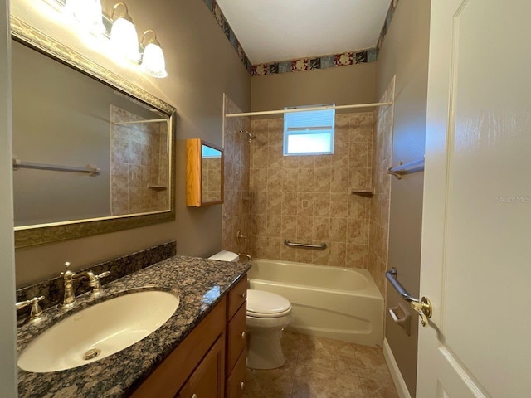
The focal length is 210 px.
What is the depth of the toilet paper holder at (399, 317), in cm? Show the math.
Edge pixels: (388, 308), (410, 334)
Physical size ≈ 21.9 cm
Apparent size = sqrt((410 - 388)^2 + (334 - 308)^2) = 34 px
Distance from the camera = focal length * physical size / apparent size = 210 * 21.9 / 34 = 135.3 cm
